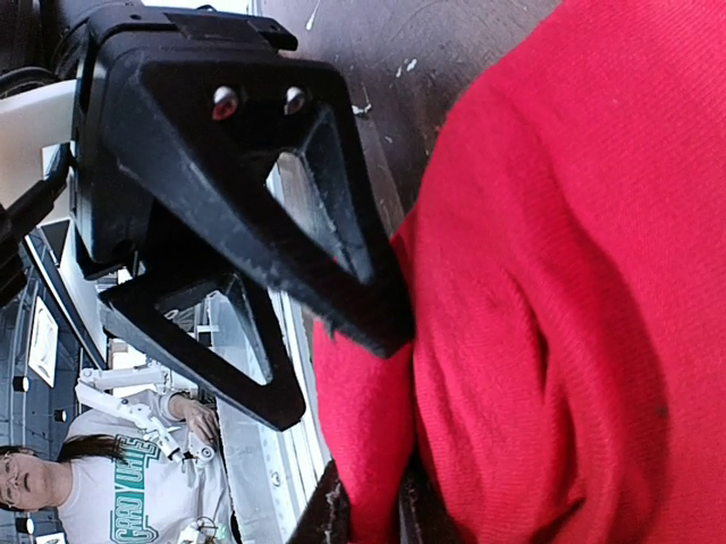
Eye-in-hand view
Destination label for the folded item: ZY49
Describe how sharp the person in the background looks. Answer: Slightly soft, but recognizable
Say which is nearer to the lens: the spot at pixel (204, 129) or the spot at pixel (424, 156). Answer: The spot at pixel (204, 129) is nearer the lens.
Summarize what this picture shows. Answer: A black robotic gripper is beside a piece of red fabric on a dark surface, with a person and white robotic arms in the background.
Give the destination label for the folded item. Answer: The destination label is ZY49.
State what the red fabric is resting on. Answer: A dark, scuffed surface
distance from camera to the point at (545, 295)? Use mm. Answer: Its depth is about 56mm.
